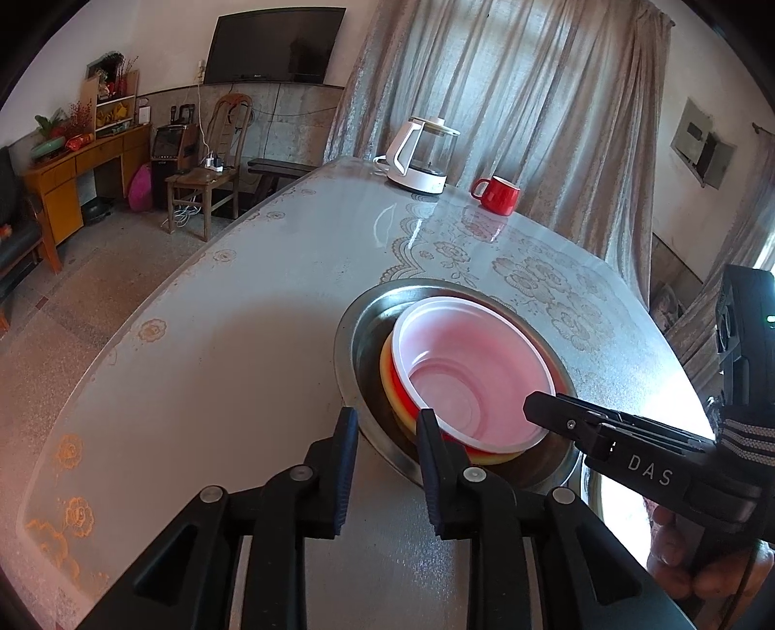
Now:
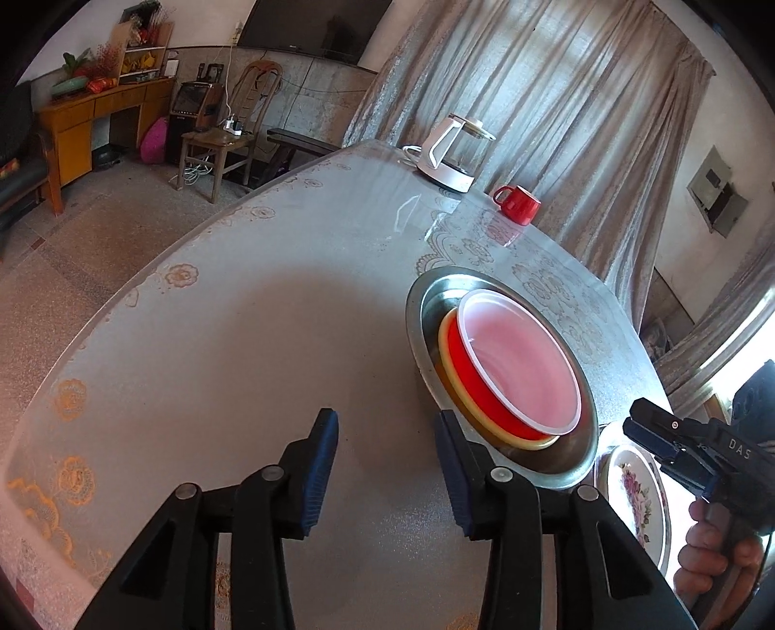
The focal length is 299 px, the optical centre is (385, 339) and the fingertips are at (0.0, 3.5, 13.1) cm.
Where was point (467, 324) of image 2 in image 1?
[414, 339]
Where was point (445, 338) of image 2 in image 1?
[385, 361]
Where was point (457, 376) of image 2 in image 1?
[398, 400]
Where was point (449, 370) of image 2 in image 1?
[390, 394]
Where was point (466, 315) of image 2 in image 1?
[410, 330]
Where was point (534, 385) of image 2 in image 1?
[505, 388]
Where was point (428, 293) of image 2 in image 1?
[365, 315]
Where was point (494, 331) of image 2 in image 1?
[453, 339]
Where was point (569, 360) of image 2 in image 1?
[544, 354]
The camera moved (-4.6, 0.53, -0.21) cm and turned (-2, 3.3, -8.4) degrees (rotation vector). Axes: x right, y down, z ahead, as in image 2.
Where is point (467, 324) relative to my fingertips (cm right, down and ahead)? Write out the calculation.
Match in image 1: (414, 339)
Lens distortion: small
Corrected for the turn = (414, 339) rotated by (2, -3.3, 8.4) degrees = (397, 332)
Disparity in x = 397 - 467 = -70 px
Pixels from centre = 397 - 385 = 12 px
Depth = (focal length · move right - pixels from centre · move ahead) / disparity = (299 · (-4.6) - 12 · (-0.21)) / (-70) = (-1375.4 - (-2.52)) / (-70) = -1372.88 / (-70) = 19.6 cm
Right of the camera ≈ 5.6 cm
Down from the camera ≈ -1.0 cm
From the fingertips = (right, down, depth) - fingertips = (5.6, -1.0, 19.6) - (0.0, 3.5, 13.1) = (5.6, -4.5, 6.5) cm
Would the fingertips close on that exact spot? no
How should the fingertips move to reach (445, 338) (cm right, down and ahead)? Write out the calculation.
Match in image 1: (385, 361)
Lens distortion: small
Corrected for the turn = (385, 361) rotated by (2, -3.3, 8.4) degrees = (365, 349)
Disparity in x = 365 - 445 = -80 px
Pixels from centre = 365 - 385 = -20 px
Depth = (focal length · move right - pixels from centre · move ahead) / disparity = (299 · (-4.6) - (-20) · (-0.21)) / (-80) = (-1375.4 - 4.2) / (-80) = -1379.6 / (-80) = 17.2 cm
Right of the camera = (x - centre x) · depth / focal length = (445 - 385) · 17.2 / 299 = 3.5 cm
Down from the camera = (y - centre y) · depth / focal length = (338 - 339) · 17.2 / 299 = -0.1 cm
From the fingertips = (right, down, depth) - fingertips = (3.5, -0.1, 17.2) - (0.0, 3.5, 13.1) = (3.5, -3.6, 4.1) cm
Would the fingertips close on that exact spot? no
